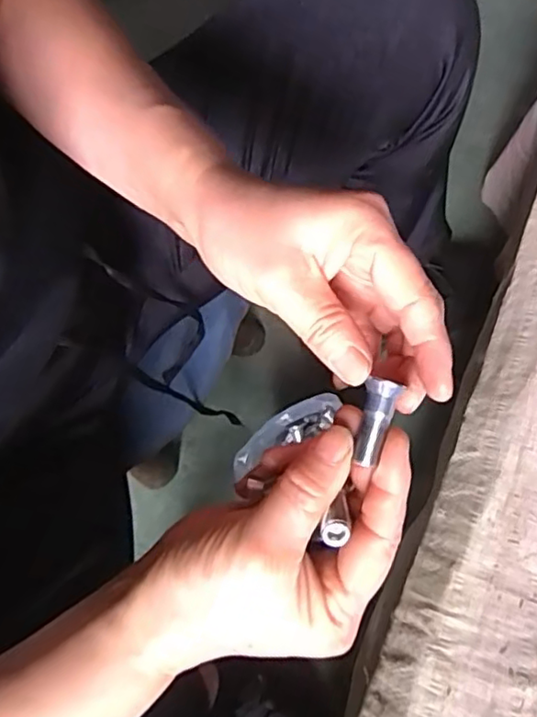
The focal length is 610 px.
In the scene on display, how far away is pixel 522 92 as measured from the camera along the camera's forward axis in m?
0.772

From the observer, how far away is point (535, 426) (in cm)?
37.6

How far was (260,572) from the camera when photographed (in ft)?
0.747

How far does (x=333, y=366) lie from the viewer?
0.245 metres

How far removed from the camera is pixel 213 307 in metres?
0.553

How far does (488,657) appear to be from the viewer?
355mm

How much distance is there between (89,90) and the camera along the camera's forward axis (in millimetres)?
292

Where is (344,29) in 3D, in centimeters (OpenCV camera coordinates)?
(5.2, -20.9, 36.3)

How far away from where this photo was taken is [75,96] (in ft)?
0.977

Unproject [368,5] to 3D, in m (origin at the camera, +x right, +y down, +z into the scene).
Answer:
(0.066, -0.223, 0.356)

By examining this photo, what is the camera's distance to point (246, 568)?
22.7 centimetres
